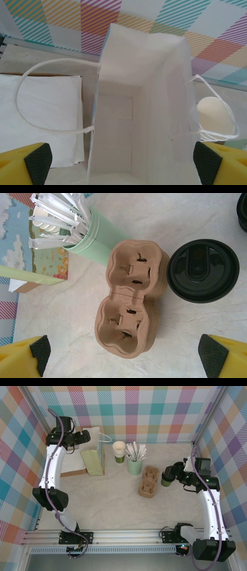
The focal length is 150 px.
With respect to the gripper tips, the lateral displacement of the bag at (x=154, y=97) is 0.064 m to the right.
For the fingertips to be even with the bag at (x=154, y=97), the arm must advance 0.192 m.
